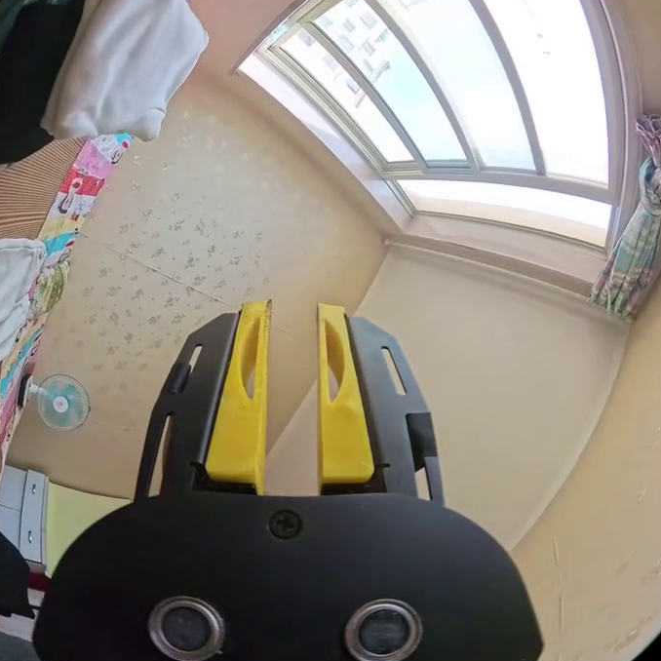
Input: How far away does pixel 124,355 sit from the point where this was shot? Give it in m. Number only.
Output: 2.02
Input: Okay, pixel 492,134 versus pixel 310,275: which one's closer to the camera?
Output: pixel 492,134
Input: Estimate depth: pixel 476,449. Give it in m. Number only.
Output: 2.31
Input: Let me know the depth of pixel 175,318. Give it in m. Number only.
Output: 2.23
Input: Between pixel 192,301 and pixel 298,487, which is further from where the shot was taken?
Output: pixel 298,487
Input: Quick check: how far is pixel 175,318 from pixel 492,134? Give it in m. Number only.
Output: 3.01
